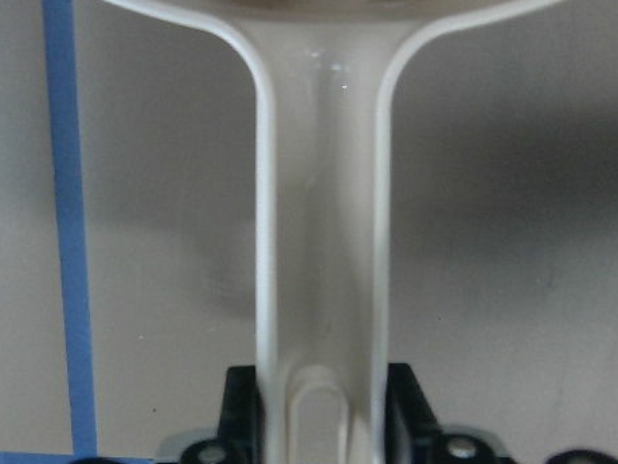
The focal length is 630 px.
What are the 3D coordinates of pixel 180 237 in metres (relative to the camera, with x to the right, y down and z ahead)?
(-0.047, 0.002, 0.227)

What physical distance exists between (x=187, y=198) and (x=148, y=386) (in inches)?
3.11

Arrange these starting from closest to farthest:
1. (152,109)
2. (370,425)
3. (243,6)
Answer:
(370,425) < (243,6) < (152,109)

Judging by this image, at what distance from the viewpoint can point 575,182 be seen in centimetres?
22.7

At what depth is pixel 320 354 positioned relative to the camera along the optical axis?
0.156 metres

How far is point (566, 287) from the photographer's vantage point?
0.784 feet

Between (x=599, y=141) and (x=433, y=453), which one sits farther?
(x=599, y=141)

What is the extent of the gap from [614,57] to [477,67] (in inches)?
1.78

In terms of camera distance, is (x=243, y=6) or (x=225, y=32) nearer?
(x=225, y=32)

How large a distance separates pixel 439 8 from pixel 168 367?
160 mm

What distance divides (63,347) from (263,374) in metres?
0.127

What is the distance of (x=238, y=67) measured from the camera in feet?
0.691

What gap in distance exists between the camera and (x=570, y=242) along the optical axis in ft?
0.767

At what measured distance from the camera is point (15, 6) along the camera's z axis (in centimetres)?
20.1

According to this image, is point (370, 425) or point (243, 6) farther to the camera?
point (243, 6)

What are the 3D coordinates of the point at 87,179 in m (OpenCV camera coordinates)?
(-0.078, -0.019, 0.219)

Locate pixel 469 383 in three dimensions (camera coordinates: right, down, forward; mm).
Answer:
(63, 60, 250)

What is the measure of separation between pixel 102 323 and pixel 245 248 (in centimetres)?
6.3

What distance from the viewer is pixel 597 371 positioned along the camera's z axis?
9.86 inches

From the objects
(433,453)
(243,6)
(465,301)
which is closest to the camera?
(433,453)

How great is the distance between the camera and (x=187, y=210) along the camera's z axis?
0.224m

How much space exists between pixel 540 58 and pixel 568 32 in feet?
0.038

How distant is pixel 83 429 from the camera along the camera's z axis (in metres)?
0.250
